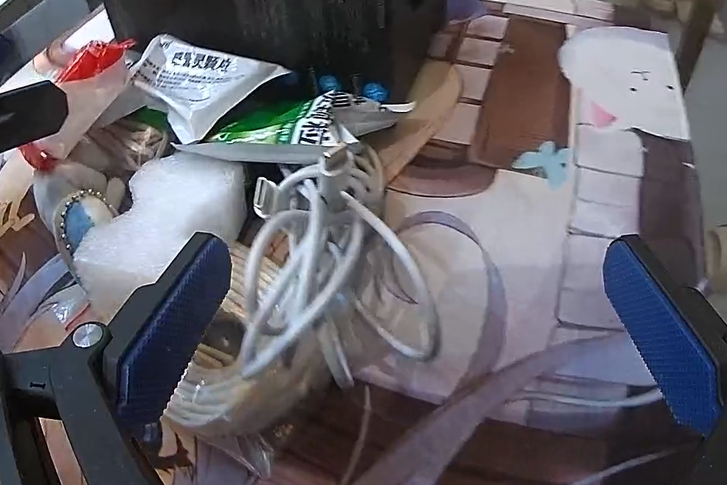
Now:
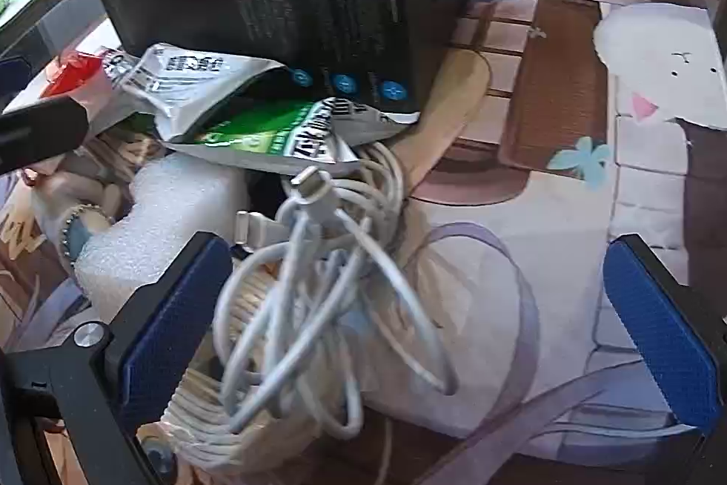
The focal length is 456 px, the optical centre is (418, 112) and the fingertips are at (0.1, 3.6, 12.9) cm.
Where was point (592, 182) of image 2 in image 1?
[554, 180]
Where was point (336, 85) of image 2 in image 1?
[322, 85]
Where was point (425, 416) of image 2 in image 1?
[401, 383]
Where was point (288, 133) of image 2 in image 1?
[293, 125]
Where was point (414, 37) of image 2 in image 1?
[397, 45]
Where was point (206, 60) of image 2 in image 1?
[213, 59]
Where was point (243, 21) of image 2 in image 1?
[239, 22]
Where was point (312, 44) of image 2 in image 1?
[302, 46]
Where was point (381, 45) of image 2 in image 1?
[366, 50]
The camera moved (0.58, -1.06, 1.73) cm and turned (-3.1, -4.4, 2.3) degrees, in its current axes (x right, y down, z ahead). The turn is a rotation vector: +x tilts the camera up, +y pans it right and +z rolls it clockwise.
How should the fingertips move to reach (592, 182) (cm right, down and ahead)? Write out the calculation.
Same point in image 1: (554, 180)
Lens distortion: small
Without the rotation = (554, 180) rotated by (3.1, 4.4, -2.3) degrees = (594, 150)
Shift in y = 150 - 182 = -32 px
Pixels from centre = 150 - 112 = 38 px
Depth = (focal length × move down - pixels from centre × move ahead) / shift = (456 × (-1.06) - 38 × 1.73) / (-32) = (-483.36 - 65.74) / (-32) = -549.1 / (-32) = 17.2 cm
Right of the camera ≈ 7.0 cm
Down from the camera ≈ 2.8 cm
From the fingertips = (right, down, depth) - fingertips = (7.0, 2.8, 17.2) - (0.1, 3.6, 12.9) = (6.9, -0.8, 4.3) cm
Between the fingers? no
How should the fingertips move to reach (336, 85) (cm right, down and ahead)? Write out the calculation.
Same point in image 1: (322, 85)
Lens distortion: small
Without the rotation = (322, 85) rotated by (3.1, 4.4, -2.3) degrees = (356, 64)
Shift in y = 64 - 85 = -21 px
Pixels from centre = 64 - 112 = -48 px
Depth = (focal length × move down - pixels from centre × move ahead) / shift = (456 × (-1.06) - (-48) × 1.73) / (-21) = (-483.36 - (-83.04)) / (-21) = -400.32 / (-21) = 19.1 cm
Right of the camera = (x - centre x) × depth / focal length = (336 - 418) × 19.1 / 456 = -3.4 cm
Down from the camera = (y - centre y) × depth / focal length = (85 - 112) × 19.1 / 456 = -1.1 cm
From the fingertips = (right, down, depth) - fingertips = (-3.4, -1.1, 19.1) - (0.1, 3.6, 12.9) = (-3.5, -4.7, 6.2) cm
Between the fingers? no
